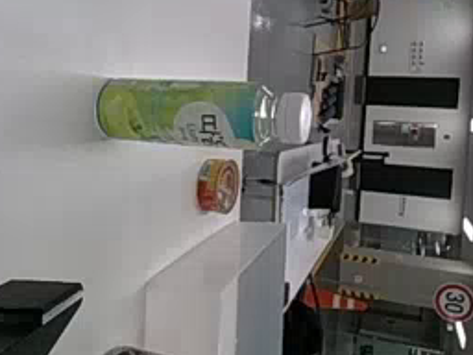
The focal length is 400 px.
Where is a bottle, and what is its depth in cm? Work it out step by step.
Location: (181, 111)
Endpoints: (96, 111), (311, 117)
Apparent span = √((311 − 96)² + (117 − 111)²) = 215 px
Real span ≈ 18.1 cm
Depth = focal length × real span / apparent span = 400 × 18.1 / 215 = 33.7 cm
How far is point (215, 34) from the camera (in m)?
0.548
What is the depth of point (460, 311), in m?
4.577
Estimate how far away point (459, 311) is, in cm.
458.5
